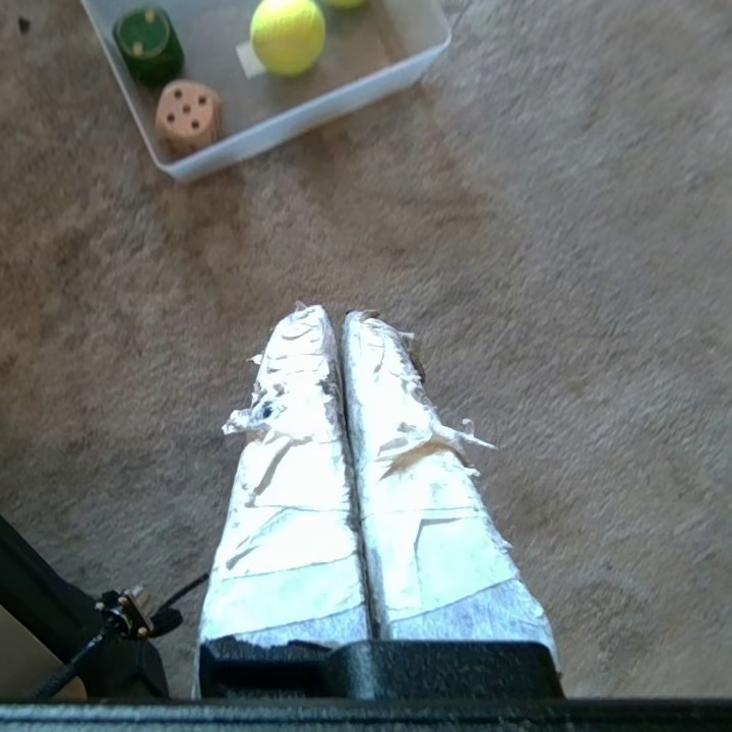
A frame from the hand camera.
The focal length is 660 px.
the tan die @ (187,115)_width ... 0.056m
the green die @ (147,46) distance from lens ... 0.553m
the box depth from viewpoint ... 0.547m
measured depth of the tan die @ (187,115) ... 0.554m
